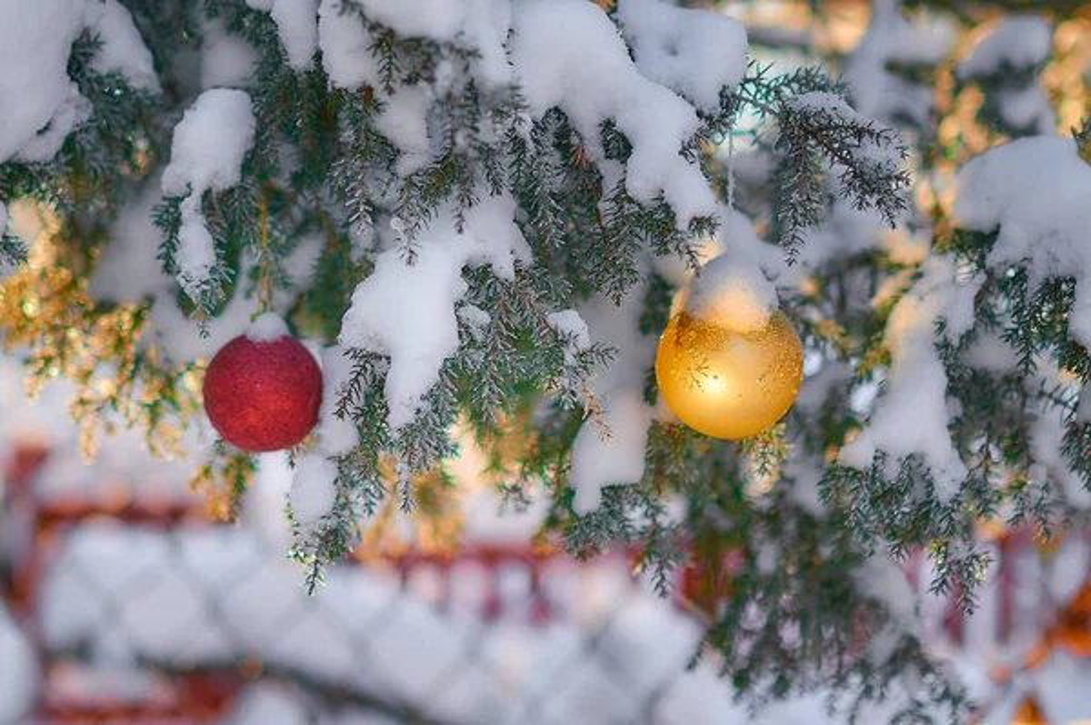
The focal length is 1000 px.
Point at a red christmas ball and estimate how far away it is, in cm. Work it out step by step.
Location: (264, 389)
Edge pixels: (257, 451), (277, 318)
Span in the image = sqrt((277 - 257)^2 + (451 - 318)^2) = 134 px
True span: about 7.0 cm
Depth = focal length * true span / span in the image = 1000 * 7.0 / 134 = 52.2 cm
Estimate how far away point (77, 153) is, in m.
0.584
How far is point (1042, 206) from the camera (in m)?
0.552
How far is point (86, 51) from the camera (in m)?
0.564
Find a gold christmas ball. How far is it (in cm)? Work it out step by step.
Location: (728, 375)
Edge pixels: (655, 371), (802, 377)
Span in the image = sqrt((802 - 655)^2 + (377 - 371)^2) = 147 px
True span: about 7.4 cm
Depth = focal length * true span / span in the image = 1000 * 7.4 / 147 = 50.3 cm
